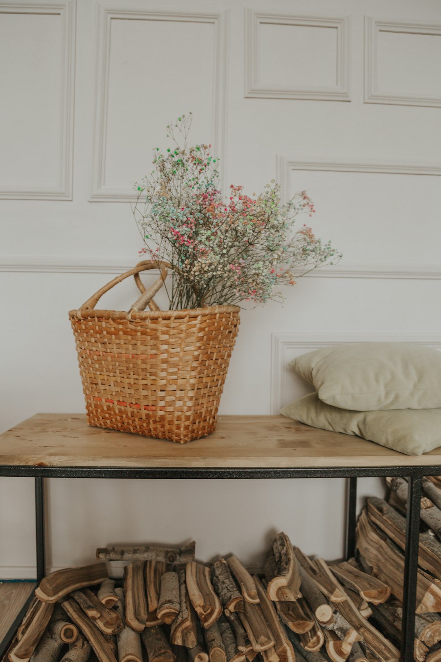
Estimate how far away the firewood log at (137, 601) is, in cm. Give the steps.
Endpoints: (135, 561), (137, 631)
Real span: about 22.5 cm
Apparent span = sqrt((137 - 135)^2 + (631 - 561)^2) = 70 px
Focal length: about 420 px
Distance = focal length * real span / apparent span = 420 * 22.5 / 70 = 135.0 cm
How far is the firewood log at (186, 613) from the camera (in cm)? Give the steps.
Endpoints: (183, 570), (183, 646)
Real span: about 22.0 cm
Apparent span = 646 - 570 = 76 px
Distance = focal length * real span / apparent span = 420 * 22.0 / 76 = 121.6 cm
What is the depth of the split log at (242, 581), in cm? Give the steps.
Endpoints: (232, 555), (255, 603)
Real span: about 17.7 cm
Apparent span = sqrt((255 - 232)^2 + (603 - 555)^2) = 53 px
Distance = focal length * real span / apparent span = 420 * 17.7 / 53 = 140.3 cm
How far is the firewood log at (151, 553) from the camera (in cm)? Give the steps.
Endpoints: (95, 555), (195, 552)
Real span: about 36.3 cm
Apparent span = sqrt((195 - 95)^2 + (555 - 552)^2) = 100 px
Distance = focal length * real span / apparent span = 420 * 36.3 / 100 = 152.5 cm
